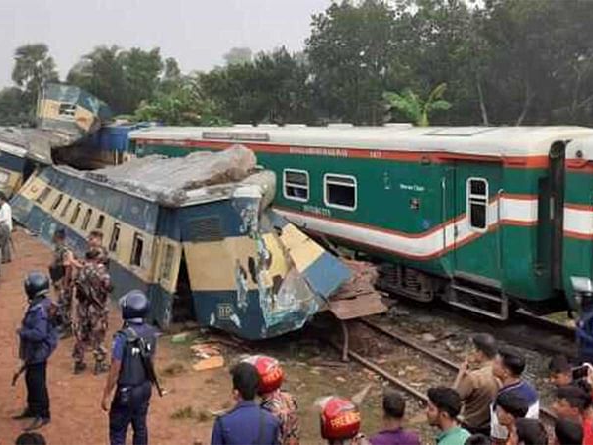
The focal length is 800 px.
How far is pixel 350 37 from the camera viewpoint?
3709 centimetres

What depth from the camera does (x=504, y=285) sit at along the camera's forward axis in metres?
11.1

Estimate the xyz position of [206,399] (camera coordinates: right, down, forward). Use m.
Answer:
(-1.06, 2.07, 9.35)

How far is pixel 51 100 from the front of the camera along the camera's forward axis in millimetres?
30014

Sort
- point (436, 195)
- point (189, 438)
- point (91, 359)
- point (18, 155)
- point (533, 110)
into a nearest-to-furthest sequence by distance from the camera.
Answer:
point (189, 438)
point (91, 359)
point (436, 195)
point (18, 155)
point (533, 110)

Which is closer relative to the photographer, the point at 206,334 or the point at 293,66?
the point at 206,334

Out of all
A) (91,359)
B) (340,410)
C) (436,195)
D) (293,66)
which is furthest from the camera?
(293,66)

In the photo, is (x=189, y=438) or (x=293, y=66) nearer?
(x=189, y=438)

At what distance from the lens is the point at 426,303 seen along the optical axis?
1388cm

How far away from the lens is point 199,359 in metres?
10.7

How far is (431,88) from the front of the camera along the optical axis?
3386cm

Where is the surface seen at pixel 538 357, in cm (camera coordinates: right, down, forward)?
(332, 186, 1097)

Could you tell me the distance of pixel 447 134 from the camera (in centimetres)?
1262

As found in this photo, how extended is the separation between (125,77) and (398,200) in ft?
126

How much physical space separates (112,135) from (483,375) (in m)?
25.7

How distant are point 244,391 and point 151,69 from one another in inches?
1863

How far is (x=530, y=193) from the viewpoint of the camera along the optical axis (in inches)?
420

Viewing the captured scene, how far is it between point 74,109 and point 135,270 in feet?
62.1

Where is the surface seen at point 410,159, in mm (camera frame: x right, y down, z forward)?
(1861, -1023, 12993)

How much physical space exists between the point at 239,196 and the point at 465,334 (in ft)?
13.2

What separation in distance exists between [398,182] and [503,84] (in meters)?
18.7

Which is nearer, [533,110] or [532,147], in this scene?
[532,147]

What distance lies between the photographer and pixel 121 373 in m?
6.48
